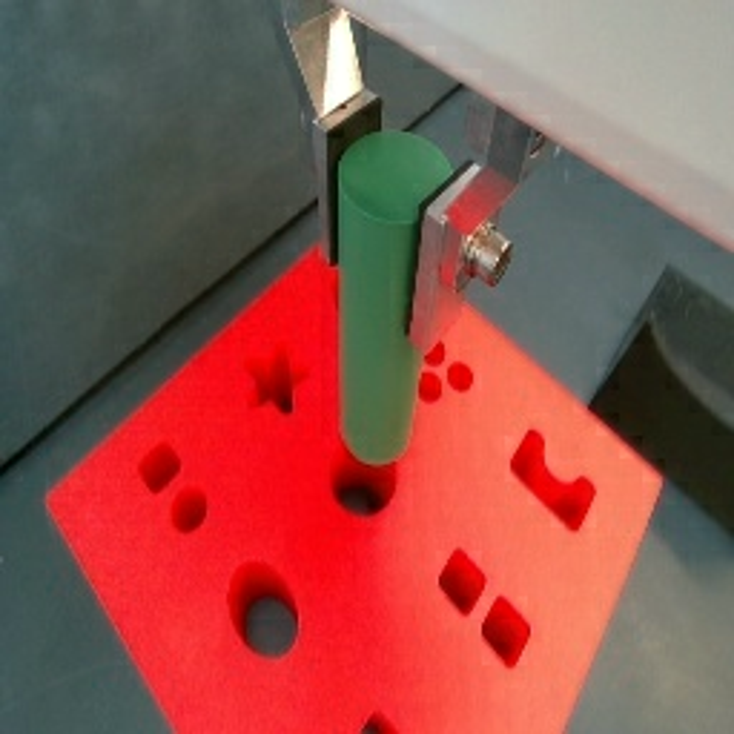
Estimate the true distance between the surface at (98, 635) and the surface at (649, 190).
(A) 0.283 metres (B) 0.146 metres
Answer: (A) 0.283 metres
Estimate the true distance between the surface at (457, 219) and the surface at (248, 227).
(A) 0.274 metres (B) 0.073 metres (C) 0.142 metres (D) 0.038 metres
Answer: (A) 0.274 metres
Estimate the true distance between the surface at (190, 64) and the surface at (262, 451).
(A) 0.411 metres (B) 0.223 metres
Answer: (B) 0.223 metres
